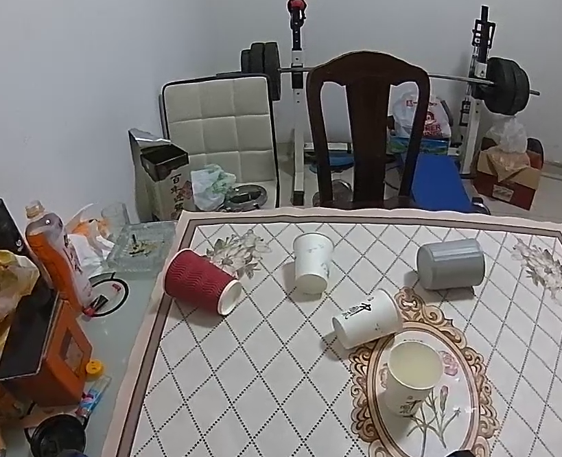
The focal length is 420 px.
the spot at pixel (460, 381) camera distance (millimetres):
547
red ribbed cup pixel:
(201, 281)
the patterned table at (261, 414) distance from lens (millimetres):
526
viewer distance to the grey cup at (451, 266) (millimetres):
656
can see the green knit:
false
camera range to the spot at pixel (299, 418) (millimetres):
519
